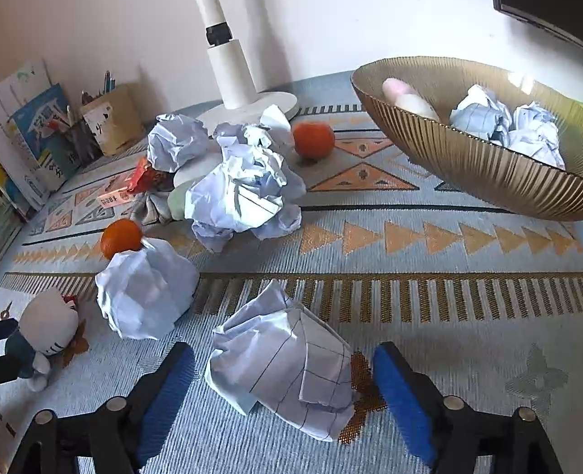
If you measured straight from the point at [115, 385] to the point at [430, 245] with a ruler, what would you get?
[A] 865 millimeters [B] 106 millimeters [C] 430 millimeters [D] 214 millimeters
D
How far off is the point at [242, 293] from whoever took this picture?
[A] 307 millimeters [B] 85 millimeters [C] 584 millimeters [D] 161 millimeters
D
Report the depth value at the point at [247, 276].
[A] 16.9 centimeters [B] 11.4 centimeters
A
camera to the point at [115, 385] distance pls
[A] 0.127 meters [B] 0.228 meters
A
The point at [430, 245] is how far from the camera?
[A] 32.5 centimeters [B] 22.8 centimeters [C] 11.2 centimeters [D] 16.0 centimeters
D
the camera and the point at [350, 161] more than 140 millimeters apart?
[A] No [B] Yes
B
